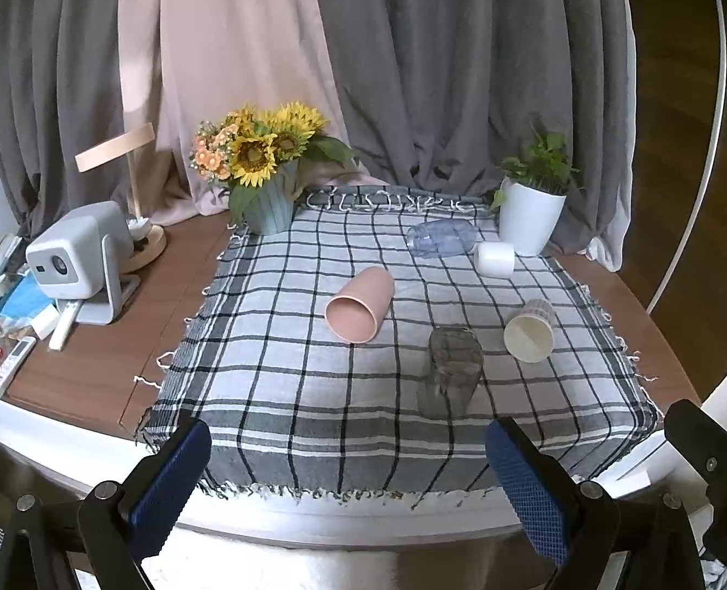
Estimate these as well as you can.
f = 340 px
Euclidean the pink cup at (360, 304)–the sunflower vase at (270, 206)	330 mm
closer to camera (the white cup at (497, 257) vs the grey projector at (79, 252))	The grey projector
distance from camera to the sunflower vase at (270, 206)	648 mm
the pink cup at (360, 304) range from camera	454 mm
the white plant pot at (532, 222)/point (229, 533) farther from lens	Point (229, 533)
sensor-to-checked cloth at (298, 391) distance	387 mm
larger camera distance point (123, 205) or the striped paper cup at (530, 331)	Point (123, 205)
